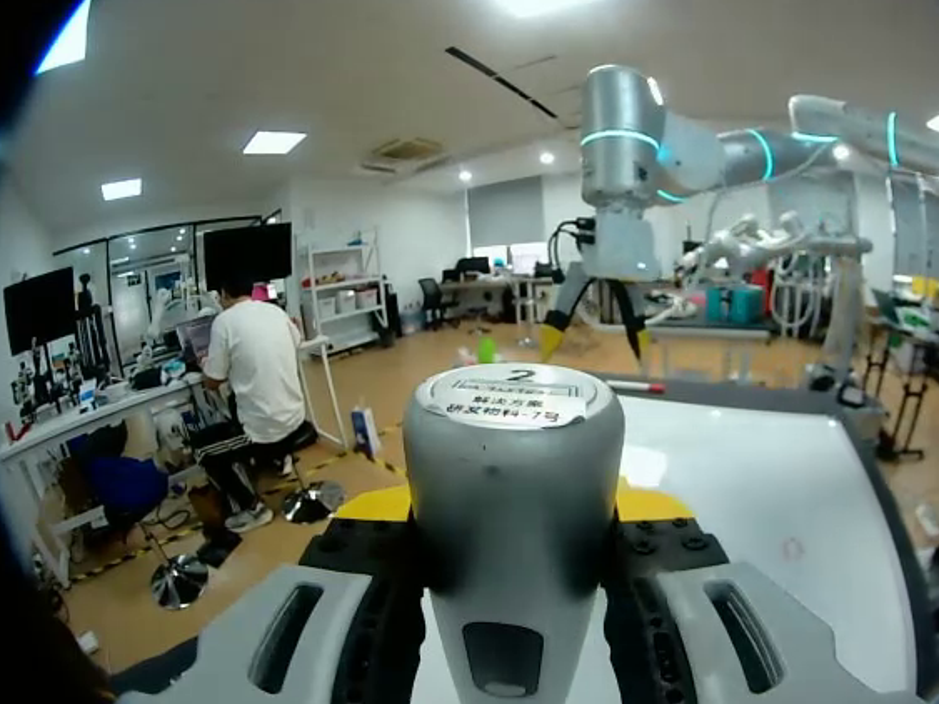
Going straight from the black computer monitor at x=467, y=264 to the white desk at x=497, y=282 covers 77 cm.
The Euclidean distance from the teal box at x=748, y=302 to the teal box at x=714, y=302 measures 17 cm.
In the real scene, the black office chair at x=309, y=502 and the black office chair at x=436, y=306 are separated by 457 cm, point to point.
